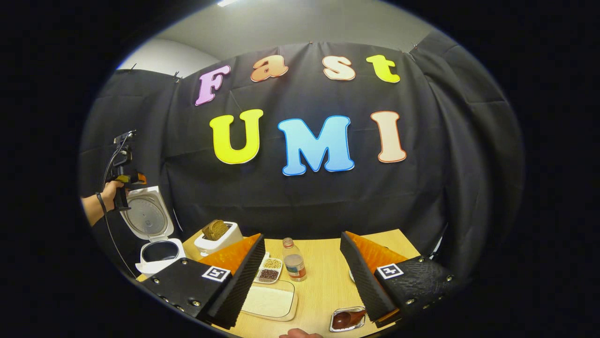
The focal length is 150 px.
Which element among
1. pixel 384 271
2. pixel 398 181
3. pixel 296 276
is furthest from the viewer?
pixel 398 181

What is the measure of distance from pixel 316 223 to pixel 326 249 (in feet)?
0.59

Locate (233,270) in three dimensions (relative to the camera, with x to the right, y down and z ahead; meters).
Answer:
(-0.045, 0.073, 0.071)

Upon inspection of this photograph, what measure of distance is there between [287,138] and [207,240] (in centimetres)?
60.8

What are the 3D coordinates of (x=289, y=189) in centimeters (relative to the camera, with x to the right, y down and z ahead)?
(-5.7, 9.3, 71.5)

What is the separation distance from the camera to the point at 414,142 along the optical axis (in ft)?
2.03

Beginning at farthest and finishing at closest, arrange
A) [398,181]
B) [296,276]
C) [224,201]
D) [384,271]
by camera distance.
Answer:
[224,201], [398,181], [296,276], [384,271]

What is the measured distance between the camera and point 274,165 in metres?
0.71

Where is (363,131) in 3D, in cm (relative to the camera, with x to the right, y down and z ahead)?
(29.4, -22.4, 66.0)

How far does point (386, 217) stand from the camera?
66.8 cm

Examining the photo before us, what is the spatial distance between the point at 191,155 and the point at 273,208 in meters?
0.59

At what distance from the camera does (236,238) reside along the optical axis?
53.4 centimetres

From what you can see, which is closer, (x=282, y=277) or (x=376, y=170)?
(x=282, y=277)

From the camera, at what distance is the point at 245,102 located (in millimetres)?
691

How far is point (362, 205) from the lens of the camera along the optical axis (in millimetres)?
682

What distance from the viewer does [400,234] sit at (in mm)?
546

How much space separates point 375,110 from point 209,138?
2.941ft

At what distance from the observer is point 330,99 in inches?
26.12

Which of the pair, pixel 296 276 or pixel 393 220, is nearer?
pixel 296 276

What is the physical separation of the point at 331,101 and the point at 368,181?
18.85 inches

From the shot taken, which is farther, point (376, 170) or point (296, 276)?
point (376, 170)

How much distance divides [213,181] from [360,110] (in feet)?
2.89

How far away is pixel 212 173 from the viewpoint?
2.392ft
